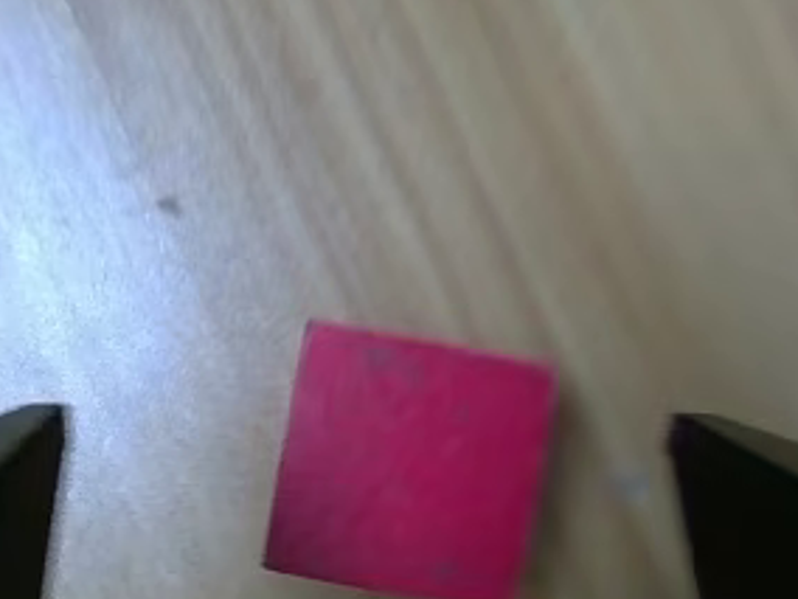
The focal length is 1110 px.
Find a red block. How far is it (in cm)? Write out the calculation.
Pixel: (411, 471)
Edge pixels: (283, 444), (540, 492)
Apparent span = sqrt((540 - 283)**2 + (492 - 444)**2) = 261 px
Physical span ~ 4.1 cm
Depth = focal length * physical span / apparent span = 1110 * 4.1 / 261 = 17.4 cm
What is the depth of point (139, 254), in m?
0.208
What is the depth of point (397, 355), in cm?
17.7
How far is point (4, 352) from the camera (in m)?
0.210
